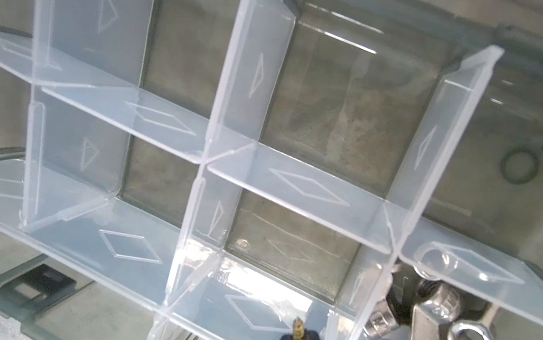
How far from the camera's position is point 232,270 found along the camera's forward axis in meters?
0.161

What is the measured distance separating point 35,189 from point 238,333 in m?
0.106

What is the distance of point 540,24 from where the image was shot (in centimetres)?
11.5

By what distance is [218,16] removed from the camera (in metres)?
0.155

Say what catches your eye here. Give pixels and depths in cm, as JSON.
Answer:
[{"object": "silver wing nuts", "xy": [439, 322], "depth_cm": 13.0}]

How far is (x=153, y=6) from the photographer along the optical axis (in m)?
0.161

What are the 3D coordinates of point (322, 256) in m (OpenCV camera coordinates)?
(0.028, 0.045, 0.161)

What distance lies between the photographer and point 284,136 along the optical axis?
154mm

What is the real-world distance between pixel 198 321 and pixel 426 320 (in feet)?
0.347

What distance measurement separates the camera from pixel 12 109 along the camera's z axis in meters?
0.209

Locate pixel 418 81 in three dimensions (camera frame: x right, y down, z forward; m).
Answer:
(0.068, -0.038, 0.131)

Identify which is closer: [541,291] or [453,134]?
[453,134]

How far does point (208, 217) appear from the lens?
12.9 centimetres

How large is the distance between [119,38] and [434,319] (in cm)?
19.3

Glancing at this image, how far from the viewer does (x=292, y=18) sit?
0.448 ft

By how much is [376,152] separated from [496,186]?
5.7 cm

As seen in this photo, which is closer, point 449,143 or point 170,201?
point 449,143

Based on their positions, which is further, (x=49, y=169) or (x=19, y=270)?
(x=19, y=270)
